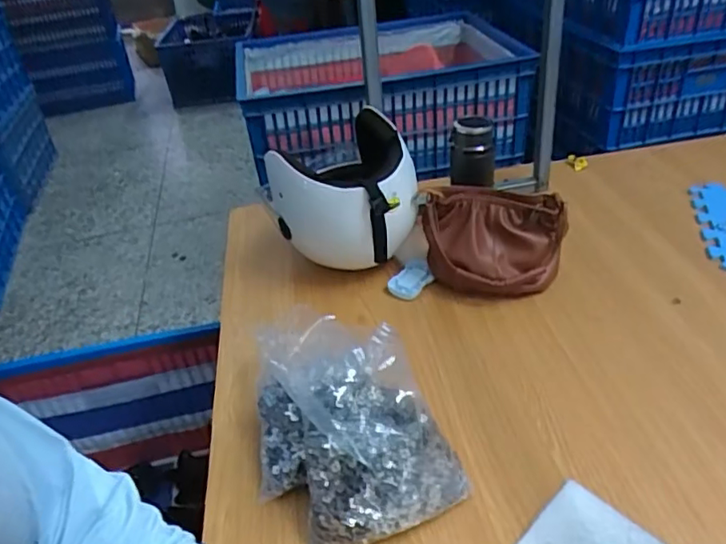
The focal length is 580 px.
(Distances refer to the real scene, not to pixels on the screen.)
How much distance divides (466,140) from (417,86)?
0.691 meters

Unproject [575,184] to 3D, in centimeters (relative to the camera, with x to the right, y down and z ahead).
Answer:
(42.2, -17.4, 115.2)

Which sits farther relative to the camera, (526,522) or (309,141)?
(309,141)

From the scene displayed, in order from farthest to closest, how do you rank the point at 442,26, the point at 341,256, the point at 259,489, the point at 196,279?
the point at 196,279
the point at 442,26
the point at 341,256
the point at 259,489

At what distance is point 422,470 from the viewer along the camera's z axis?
0.570 meters

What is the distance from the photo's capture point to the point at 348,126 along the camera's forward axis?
60.68 inches

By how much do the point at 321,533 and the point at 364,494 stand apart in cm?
7.5

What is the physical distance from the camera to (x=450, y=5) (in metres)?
2.375

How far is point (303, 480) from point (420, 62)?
1.592 m

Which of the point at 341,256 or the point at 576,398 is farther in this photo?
the point at 341,256

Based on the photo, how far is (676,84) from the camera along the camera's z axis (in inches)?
61.66

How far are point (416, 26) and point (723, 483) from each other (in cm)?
185.2

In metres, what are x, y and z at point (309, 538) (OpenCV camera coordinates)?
(-0.056, 0.281, 0.609)

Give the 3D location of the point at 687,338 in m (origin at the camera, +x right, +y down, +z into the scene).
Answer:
(0.454, 0.092, 0.810)

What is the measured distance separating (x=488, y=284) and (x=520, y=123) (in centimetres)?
89.3

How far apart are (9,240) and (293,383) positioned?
2.179 metres

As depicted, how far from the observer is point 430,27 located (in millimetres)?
2025

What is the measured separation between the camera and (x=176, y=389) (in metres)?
1.443

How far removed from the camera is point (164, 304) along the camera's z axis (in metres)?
2.093

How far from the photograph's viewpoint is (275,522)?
0.640 m

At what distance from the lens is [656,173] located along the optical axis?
45.09 inches

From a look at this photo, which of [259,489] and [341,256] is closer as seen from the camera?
[259,489]

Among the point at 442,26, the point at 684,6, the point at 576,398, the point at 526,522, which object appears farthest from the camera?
the point at 442,26
